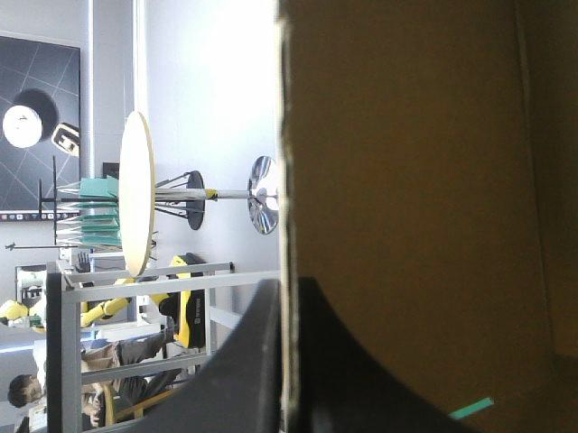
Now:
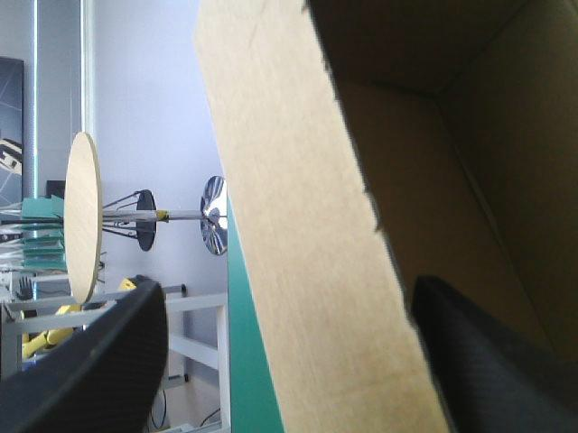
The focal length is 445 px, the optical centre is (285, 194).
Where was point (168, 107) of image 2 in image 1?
[216, 88]
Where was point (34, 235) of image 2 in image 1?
[91, 213]
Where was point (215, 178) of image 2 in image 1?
[262, 158]
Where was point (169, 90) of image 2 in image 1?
[217, 71]
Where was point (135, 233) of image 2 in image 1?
[185, 212]
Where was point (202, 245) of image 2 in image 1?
[250, 225]
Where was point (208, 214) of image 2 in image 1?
[255, 193]
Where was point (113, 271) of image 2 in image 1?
[164, 249]
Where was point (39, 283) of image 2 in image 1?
[96, 259]
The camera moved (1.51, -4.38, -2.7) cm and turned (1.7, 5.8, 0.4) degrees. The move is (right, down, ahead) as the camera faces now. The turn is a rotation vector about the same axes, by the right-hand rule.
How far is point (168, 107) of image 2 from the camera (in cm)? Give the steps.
Same point in image 1: (216, 88)
Lens distortion: small
Without the rotation = (216, 88) rotated by (-1.7, -5.8, -0.4) degrees = (169, 100)
Shift in y = 100 − 107 = -7 px, too small to triangulate
Estimated depth ≈ 316.6 cm
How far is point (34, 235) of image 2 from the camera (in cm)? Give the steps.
Same point in image 1: (91, 213)
Lens distortion: small
Without the rotation = (91, 213) rotated by (-1.7, -5.8, -0.4) degrees = (34, 229)
Shift in y = 229 − 235 = -6 px, too small to triangulate
Estimated depth ≈ 317.8 cm
